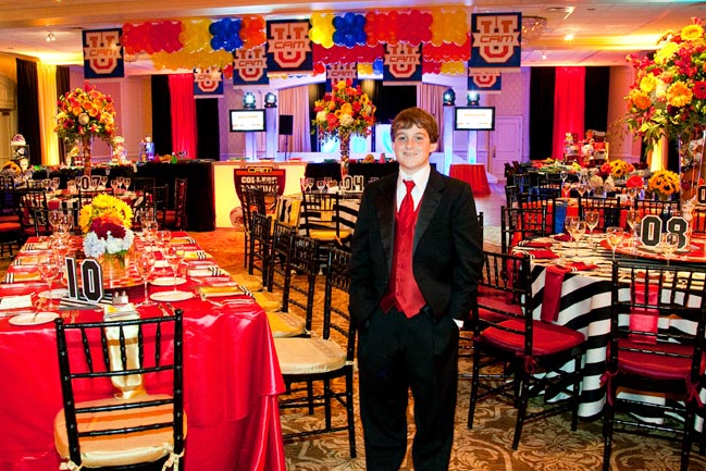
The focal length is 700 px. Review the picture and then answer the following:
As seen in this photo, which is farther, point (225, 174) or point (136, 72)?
point (136, 72)

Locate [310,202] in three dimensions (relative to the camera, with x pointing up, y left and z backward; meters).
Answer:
(0.36, 0.48, -7.75)

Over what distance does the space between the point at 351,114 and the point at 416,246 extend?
6955 mm

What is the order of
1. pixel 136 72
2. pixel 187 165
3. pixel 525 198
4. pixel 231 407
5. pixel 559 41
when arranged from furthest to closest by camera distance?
pixel 136 72 > pixel 559 41 > pixel 187 165 > pixel 525 198 > pixel 231 407

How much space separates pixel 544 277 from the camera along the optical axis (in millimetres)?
4214

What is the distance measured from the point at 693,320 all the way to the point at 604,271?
53 cm

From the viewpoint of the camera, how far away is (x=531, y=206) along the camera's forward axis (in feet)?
26.7

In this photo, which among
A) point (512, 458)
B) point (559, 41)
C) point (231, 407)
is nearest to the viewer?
point (231, 407)

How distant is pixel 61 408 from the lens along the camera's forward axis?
2.77m

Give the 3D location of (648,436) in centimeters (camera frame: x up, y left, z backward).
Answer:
(-113, -165, -397)

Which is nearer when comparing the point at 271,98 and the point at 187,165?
the point at 187,165

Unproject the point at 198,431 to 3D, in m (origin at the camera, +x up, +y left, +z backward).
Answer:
(-0.86, 0.68, -3.02)

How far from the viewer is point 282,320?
389 centimetres

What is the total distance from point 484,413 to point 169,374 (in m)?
2.05

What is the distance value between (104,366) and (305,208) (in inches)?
190

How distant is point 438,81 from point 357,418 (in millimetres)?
16327

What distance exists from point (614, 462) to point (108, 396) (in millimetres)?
2516

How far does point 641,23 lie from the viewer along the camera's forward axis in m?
12.8

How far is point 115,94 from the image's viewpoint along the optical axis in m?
19.6

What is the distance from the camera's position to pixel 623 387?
152 inches

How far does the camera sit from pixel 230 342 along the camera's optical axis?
3015 mm

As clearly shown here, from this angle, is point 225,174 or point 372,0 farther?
point 225,174

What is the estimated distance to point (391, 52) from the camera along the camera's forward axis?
33.5ft
